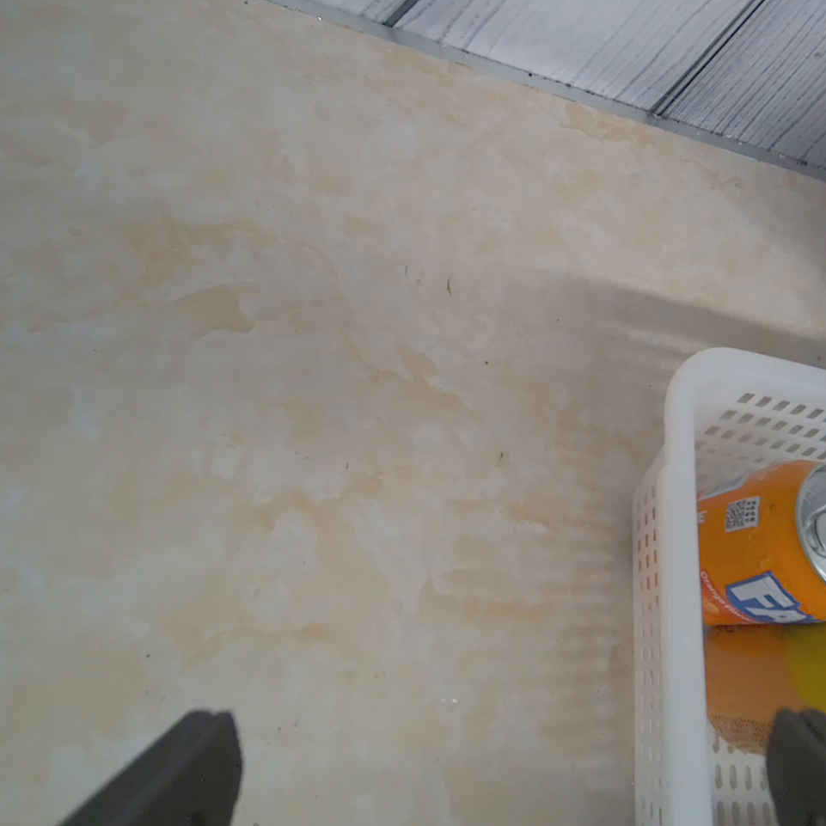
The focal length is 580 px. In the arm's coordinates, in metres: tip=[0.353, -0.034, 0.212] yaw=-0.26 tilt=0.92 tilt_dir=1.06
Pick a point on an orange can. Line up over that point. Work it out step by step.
Orange can: at (796, 531)
Spot straight below the gripper: (349, 681)
Offset right in the image ≈ 0.156 m
Offset up in the image ≈ 0.051 m
Image right, in the arm's axes = (cos(yaw), sin(yaw)) = (cos(-0.26), sin(-0.26)) = (0.966, -0.257)
Image up, in the arm's axes = (-sin(yaw), cos(yaw)) = (0.257, 0.966)
Move = offset right × image right + offset up × image up = 0.156 × (0.966, -0.257) + 0.051 × (0.257, 0.966) = (0.164, 0.009) m
Goal = tip + move = (0.353, -0.034) + (0.164, 0.009) = (0.517, -0.025) m
Length of the move = √(0.164² + 0.009²) = 0.164 m
Already lined up (within 0.02 m)? 0.164 ≥ 0.02, so no
